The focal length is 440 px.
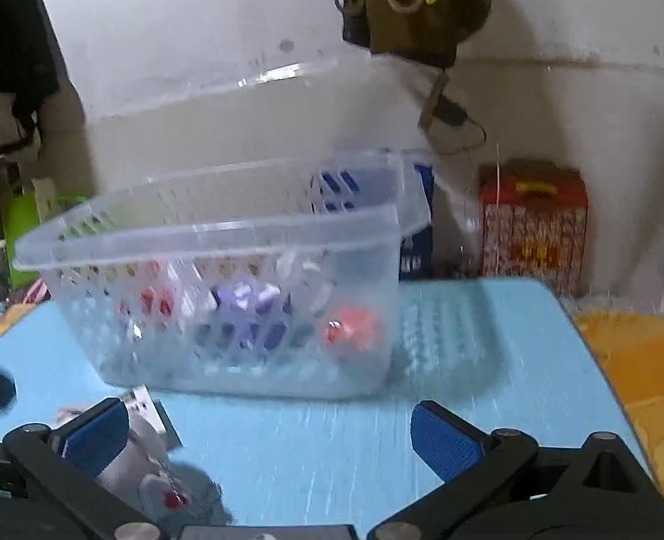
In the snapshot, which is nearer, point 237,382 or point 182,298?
point 182,298

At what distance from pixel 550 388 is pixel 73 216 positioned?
1.308 feet

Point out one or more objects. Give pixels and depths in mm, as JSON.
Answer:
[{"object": "bench", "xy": [306, 449], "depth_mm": 246}, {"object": "basket", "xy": [217, 240], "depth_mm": 222}]

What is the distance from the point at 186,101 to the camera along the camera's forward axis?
3.380 ft

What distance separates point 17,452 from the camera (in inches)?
2.52

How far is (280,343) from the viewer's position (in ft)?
0.87

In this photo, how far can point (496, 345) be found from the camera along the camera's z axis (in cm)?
32.0

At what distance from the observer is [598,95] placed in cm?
84.8

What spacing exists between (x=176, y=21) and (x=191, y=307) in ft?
3.27

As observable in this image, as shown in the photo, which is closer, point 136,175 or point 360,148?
point 360,148

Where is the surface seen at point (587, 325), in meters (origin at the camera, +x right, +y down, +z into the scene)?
(0.515, 0.100, 0.779)

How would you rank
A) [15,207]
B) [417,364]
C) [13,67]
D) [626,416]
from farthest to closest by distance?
[15,207], [13,67], [417,364], [626,416]

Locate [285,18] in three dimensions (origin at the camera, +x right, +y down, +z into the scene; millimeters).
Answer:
(-90, -588, 918)

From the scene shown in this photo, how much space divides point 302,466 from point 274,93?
93.5 centimetres

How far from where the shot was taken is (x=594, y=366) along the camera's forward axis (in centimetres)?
28.1

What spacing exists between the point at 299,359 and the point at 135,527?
0.714 ft

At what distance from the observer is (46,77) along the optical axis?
3.137ft

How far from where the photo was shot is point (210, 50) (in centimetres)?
97.1
